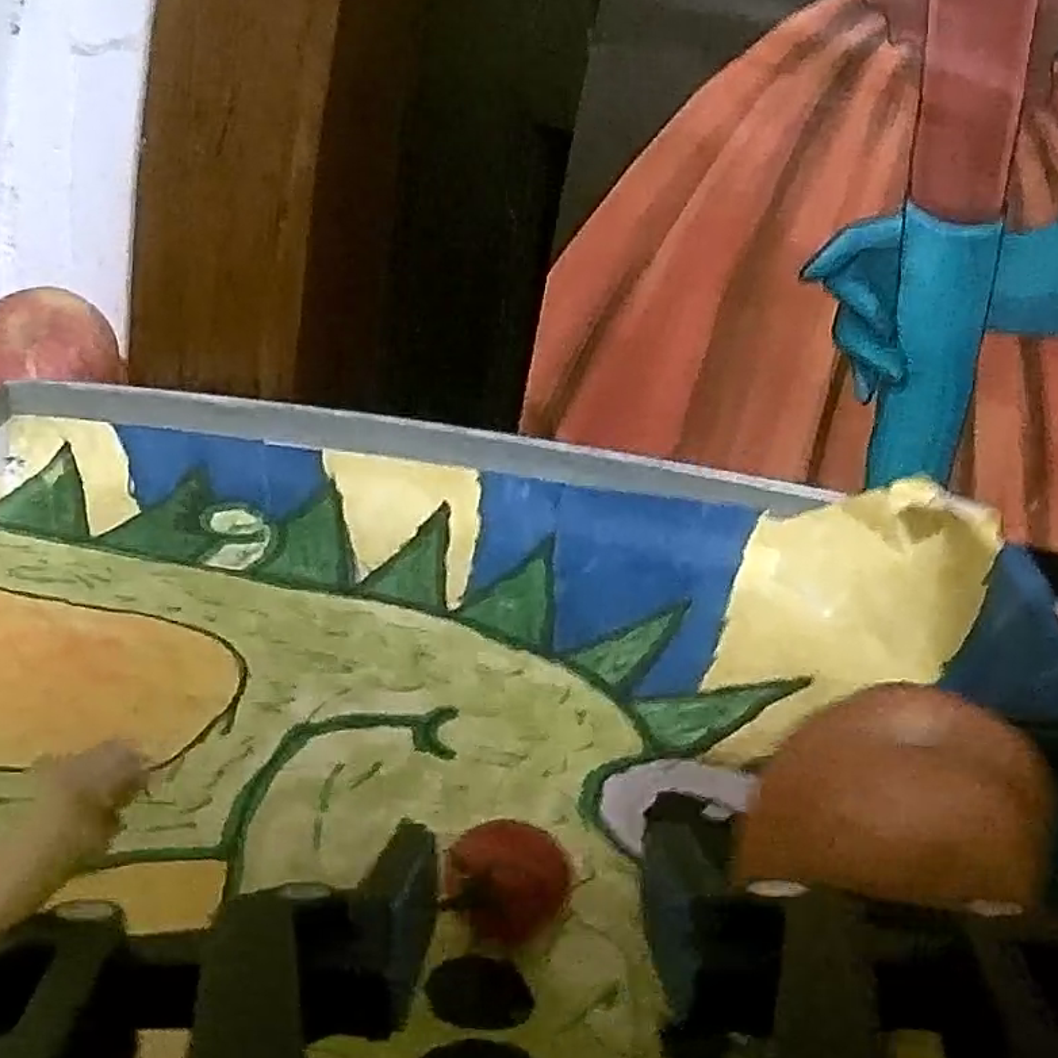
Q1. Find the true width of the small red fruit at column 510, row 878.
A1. Best guess: 1.0 inches.

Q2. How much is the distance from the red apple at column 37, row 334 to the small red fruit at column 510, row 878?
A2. Approximately 10.9 inches.

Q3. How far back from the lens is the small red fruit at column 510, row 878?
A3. 7.3 inches from the camera.

